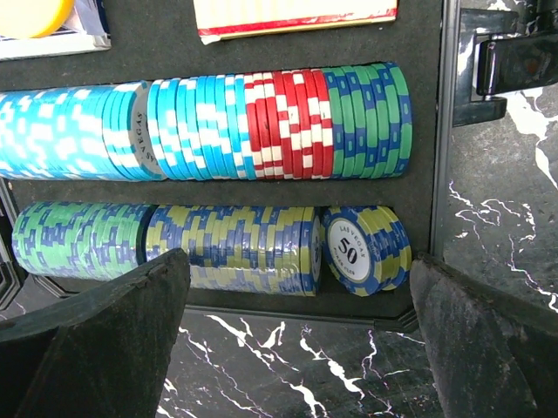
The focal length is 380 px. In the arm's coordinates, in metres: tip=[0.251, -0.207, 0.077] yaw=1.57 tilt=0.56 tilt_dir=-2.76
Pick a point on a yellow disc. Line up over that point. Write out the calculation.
Yellow disc: pixel (22, 19)
Going straight down, the gripper lands at: (298, 257)
Error right in the image ≈ -0.090 m
Error up in the image ≈ 0.085 m
Image right, in the arm's axes = (cos(yaw), sin(yaw)) = (cos(1.57), sin(1.57)) = (0.001, 1.000)
Image up, in the arm's axes = (-sin(yaw), cos(yaw)) = (-1.000, 0.001)
Move = error right · image right + error up · image up = -0.090 · (0.001, 1.000) + 0.085 · (-1.000, 0.001) = (-0.085, -0.090) m
New position = tip + move = (0.251, -0.207) + (-0.085, -0.090) = (0.166, -0.297) m
Distance to move = √((-0.085)² + (-0.090)²) = 0.124 m
Lined up already (within 0.02 m)? 0.124 ≥ 0.02, so no
